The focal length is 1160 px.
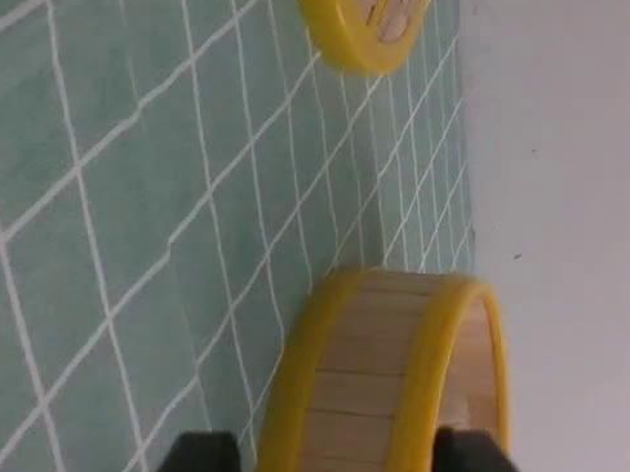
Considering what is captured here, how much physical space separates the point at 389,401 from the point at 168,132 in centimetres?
15.5

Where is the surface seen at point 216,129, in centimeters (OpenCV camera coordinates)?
(-3.3, -3.6, 39.1)

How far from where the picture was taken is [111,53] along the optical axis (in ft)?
1.039

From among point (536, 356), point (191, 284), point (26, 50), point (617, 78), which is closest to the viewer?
point (26, 50)

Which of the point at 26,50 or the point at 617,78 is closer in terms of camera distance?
the point at 26,50

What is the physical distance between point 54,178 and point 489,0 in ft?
1.776

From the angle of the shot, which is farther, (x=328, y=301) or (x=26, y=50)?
(x=328, y=301)

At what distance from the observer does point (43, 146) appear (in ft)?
0.938

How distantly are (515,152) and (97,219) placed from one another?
0.558 meters

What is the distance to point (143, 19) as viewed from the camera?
334 mm

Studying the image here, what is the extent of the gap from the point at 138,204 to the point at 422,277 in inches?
8.16

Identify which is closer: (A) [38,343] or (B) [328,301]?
(A) [38,343]

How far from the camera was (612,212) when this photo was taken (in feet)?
2.737

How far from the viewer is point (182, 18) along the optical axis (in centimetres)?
36.0

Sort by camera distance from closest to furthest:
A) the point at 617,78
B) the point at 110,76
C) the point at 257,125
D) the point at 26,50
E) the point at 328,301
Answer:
1. the point at 26,50
2. the point at 110,76
3. the point at 257,125
4. the point at 328,301
5. the point at 617,78

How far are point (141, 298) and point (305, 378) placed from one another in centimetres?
13.5

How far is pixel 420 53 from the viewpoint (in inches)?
26.52

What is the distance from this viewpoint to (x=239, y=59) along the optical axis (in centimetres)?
40.9

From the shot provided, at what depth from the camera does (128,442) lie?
34.2 centimetres

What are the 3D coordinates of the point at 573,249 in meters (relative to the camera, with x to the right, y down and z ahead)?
(0.189, 0.010, 0.856)

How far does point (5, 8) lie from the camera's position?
26.5 cm

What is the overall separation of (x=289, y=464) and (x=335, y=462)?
1.8 centimetres

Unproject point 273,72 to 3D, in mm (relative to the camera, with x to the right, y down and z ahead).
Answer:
(-16, -62, 441)
